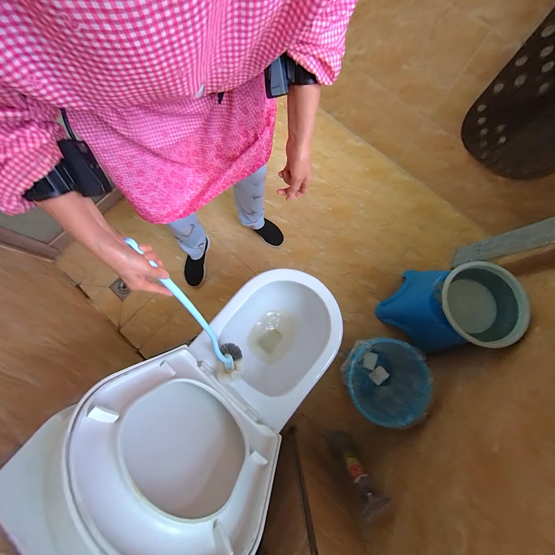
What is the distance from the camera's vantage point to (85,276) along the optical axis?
116.5cm

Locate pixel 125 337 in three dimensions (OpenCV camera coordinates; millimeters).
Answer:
(-682, 271, 1077)

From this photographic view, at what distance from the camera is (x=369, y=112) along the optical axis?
115.7 centimetres

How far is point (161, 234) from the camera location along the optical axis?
1.20 metres

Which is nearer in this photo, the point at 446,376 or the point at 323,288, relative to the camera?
the point at 323,288

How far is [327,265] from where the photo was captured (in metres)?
1.16

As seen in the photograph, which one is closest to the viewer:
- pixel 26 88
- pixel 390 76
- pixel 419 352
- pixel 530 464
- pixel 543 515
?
pixel 26 88

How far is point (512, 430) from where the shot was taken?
0.61 metres

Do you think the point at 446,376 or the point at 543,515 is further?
the point at 446,376

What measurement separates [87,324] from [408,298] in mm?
1396

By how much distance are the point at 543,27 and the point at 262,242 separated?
3.441ft

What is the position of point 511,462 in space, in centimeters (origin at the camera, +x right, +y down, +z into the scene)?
(53.9, 42.6, 55.0)

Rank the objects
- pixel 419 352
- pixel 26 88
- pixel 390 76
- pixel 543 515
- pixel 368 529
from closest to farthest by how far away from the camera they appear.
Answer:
pixel 26 88
pixel 543 515
pixel 368 529
pixel 419 352
pixel 390 76

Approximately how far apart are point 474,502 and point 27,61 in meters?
1.00

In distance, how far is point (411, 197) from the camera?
128.1cm

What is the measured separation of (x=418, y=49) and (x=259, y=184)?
0.77 meters

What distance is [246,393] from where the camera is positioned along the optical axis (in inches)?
25.46

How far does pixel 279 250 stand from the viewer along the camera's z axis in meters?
1.16

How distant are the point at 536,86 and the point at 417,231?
2.143ft

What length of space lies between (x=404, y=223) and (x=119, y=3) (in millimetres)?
1377

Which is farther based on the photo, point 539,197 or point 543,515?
point 539,197

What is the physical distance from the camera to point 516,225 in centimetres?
105.2

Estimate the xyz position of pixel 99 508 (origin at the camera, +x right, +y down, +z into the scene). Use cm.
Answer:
(-19.4, 25.2, 26.0)
